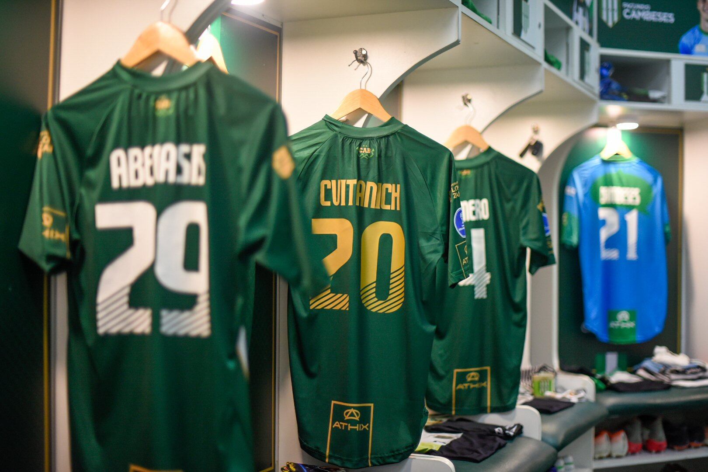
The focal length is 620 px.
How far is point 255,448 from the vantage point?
1.91 meters

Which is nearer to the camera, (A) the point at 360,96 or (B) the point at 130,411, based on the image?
(B) the point at 130,411

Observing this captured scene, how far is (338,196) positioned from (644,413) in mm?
2963

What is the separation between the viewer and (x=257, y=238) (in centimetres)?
119

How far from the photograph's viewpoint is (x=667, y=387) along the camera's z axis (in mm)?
3799

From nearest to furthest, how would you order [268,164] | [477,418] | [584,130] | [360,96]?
1. [268,164]
2. [360,96]
3. [477,418]
4. [584,130]

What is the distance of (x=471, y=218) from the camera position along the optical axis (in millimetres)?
2732

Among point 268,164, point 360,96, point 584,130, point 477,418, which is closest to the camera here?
point 268,164

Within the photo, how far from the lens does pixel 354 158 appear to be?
75.1 inches

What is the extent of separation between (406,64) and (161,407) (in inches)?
50.9

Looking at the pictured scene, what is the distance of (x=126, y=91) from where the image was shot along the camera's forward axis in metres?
1.31

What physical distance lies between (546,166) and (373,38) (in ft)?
7.57

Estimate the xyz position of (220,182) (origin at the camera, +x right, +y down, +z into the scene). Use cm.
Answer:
(-27, -11, 125)

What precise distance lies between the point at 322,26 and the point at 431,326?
1036mm

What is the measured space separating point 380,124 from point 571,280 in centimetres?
255

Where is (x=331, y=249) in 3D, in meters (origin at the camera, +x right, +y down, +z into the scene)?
(-0.07, 0.04, 1.90)

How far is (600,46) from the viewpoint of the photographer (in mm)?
4141

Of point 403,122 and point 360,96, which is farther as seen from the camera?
point 403,122

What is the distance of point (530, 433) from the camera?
8.93 ft

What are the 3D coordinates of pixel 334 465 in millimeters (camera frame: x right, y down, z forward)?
(-58, 706, 1917)

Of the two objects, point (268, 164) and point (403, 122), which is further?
point (403, 122)

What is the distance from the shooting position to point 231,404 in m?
1.25

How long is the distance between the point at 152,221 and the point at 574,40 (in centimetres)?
279
